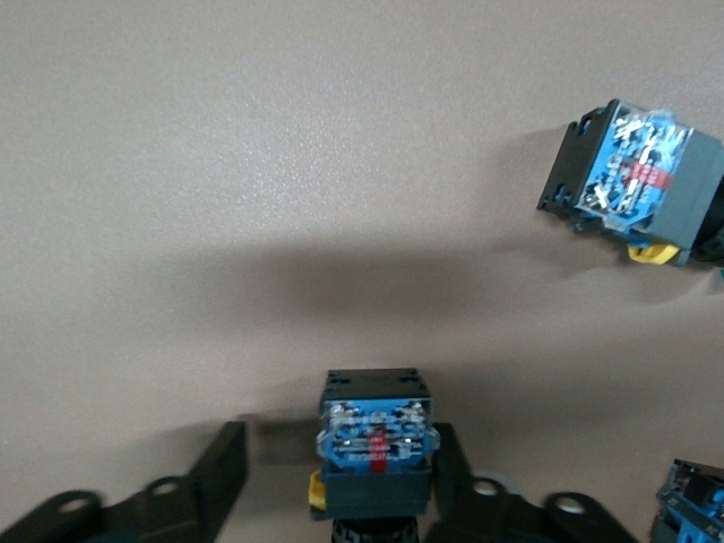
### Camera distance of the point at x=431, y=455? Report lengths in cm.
13.6

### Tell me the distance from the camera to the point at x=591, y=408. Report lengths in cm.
17.0

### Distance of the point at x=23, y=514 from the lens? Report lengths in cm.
16.1

